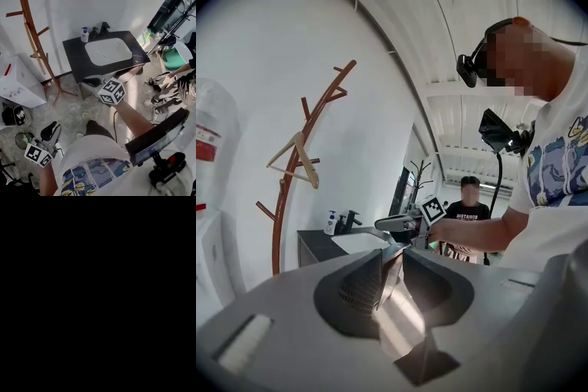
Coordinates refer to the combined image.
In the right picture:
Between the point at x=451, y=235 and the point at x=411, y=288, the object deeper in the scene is the point at x=451, y=235.
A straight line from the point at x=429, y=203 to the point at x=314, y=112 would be 0.52 m long.
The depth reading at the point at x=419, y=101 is 1.68 m.
